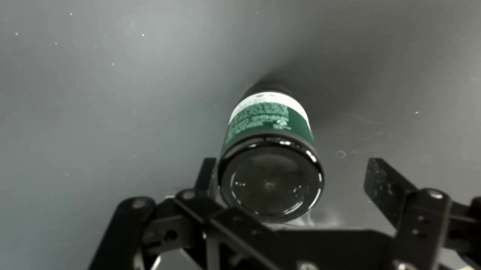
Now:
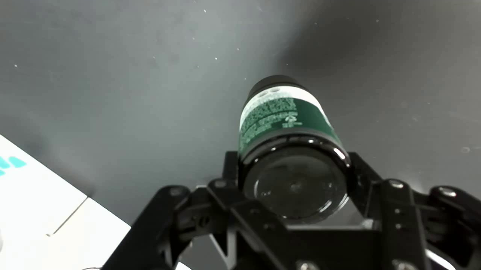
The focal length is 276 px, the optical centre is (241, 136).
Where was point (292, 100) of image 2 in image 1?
moved
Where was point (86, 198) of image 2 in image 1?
out of view
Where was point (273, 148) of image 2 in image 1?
moved
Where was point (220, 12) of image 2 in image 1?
out of view
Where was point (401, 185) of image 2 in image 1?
on the gripper
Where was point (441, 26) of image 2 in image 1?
out of view
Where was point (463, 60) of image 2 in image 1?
[321, 21]
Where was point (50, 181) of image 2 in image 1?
out of view
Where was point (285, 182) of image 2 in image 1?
moved
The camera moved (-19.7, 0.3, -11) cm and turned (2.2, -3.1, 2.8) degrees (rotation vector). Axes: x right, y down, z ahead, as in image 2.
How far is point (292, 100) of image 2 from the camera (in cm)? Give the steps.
Match in image 1: it moved, so can't triangulate
Estimated depth ≈ 16.4 cm
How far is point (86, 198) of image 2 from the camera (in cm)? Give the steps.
Match in image 1: out of view, so can't triangulate
Estimated depth ≈ 49.7 cm
